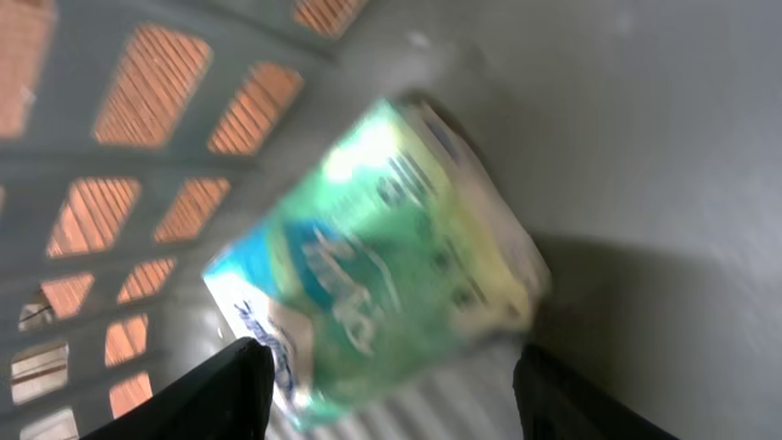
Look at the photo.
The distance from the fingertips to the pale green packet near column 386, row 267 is 0.028 m.
